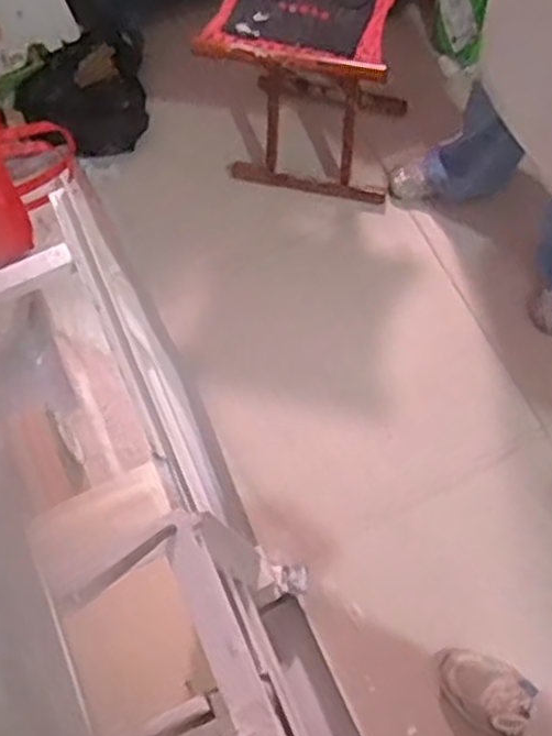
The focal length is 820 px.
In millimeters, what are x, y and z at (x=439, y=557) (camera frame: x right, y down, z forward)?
(319, 366, 1558)

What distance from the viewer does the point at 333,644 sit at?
4.905 feet

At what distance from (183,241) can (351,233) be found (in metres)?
0.39

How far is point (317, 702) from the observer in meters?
1.47

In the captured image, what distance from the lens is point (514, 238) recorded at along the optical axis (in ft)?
5.63

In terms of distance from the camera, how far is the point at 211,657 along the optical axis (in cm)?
84.0

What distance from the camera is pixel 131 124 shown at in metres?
1.93

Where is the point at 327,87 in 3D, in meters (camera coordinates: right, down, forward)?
(0.122, -0.640, 1.862)

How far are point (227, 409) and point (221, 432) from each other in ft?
0.15

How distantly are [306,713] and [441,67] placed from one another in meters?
1.51

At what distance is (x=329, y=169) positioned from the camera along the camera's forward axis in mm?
1882

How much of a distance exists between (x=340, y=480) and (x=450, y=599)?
0.31 metres

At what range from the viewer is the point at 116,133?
1928 millimetres

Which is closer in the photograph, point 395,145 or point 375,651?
point 375,651

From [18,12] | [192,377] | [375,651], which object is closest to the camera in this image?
[375,651]

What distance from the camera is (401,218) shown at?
6.067 ft

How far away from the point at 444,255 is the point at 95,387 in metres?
0.80

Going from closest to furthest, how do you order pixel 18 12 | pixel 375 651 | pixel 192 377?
1. pixel 375 651
2. pixel 192 377
3. pixel 18 12

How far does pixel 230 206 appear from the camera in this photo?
1941mm

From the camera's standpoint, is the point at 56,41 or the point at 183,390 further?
the point at 56,41

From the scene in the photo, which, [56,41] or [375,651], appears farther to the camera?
[56,41]

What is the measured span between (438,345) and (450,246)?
10.03 inches

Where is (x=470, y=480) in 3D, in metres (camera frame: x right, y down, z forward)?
(0.391, 0.224, 1.602)
